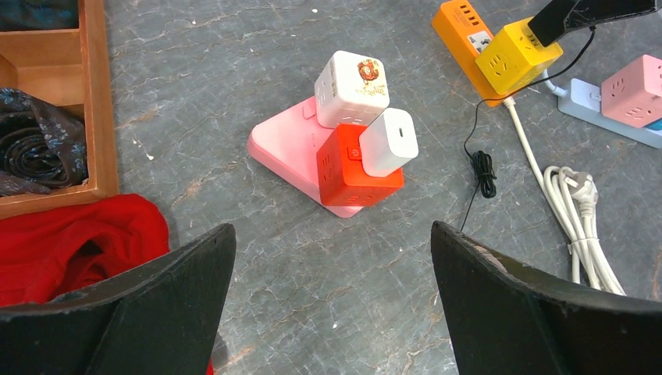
**Is it wrong to say that the yellow cube seen at (514,60) sits left of the red socket block seen at (350,187) from the camera's point of view?**
Yes

**From which side of the photo should a sideways-moving cover start so that the yellow cube seen at (514,60) stays visible longer than the red socket block seen at (350,187), left or right?**
Left

**In OpenGL-style texture coordinates with v = 0 at the bottom of the image, which has the smaller v, the red socket block seen at (350,187) or the yellow cube seen at (514,60)?**
The red socket block

